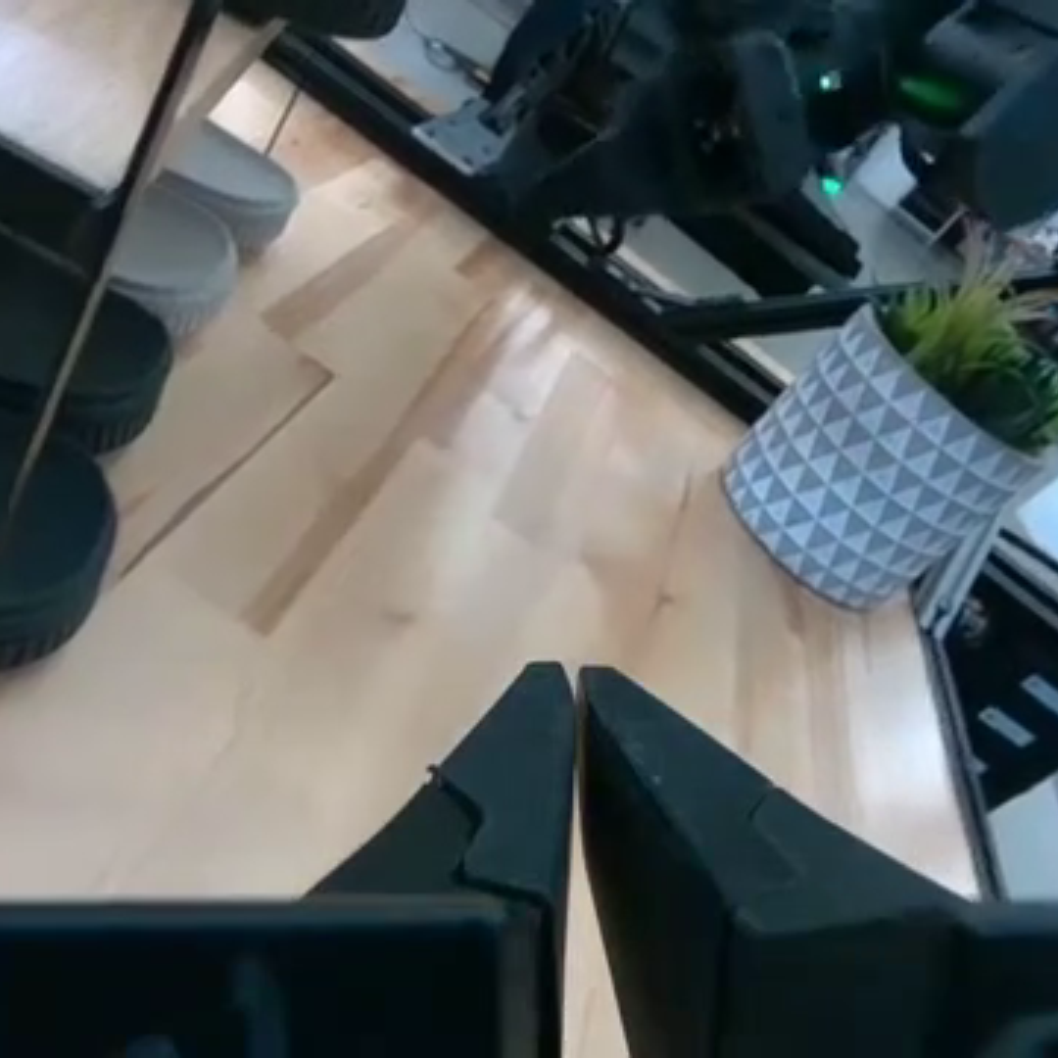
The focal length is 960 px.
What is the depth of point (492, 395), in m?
0.52
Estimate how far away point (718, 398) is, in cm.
72.4
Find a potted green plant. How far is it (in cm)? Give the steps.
Location: (886, 454)
Opposite edges: (788, 566), (1032, 295)
Span in the image = sqrt((1032 - 788)^2 + (566 - 295)^2) = 365 px
Actual span ≈ 20.3 cm
Distance = focal length * actual span / span in the image = 960 * 20.3 / 365 = 53.4 cm
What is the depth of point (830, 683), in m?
0.53
